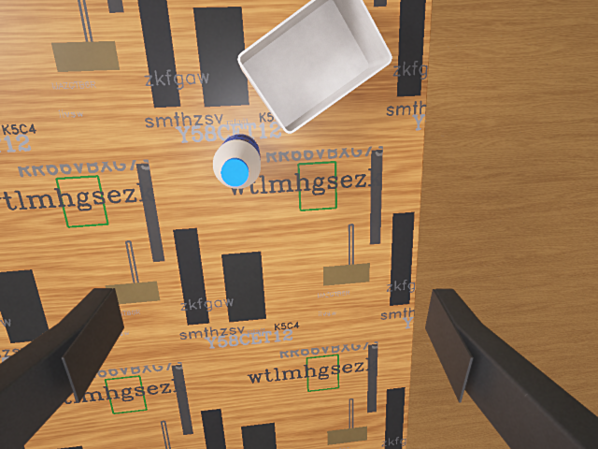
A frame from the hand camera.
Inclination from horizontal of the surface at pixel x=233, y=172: 0 deg
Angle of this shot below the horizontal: 71 deg
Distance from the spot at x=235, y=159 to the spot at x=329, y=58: 250mm
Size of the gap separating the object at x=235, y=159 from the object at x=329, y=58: 43mm
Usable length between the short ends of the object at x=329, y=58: 157mm
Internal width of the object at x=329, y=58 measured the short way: 107mm
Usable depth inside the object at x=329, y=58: 94mm
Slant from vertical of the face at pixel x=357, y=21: 0 deg
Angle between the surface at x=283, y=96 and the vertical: 90 deg
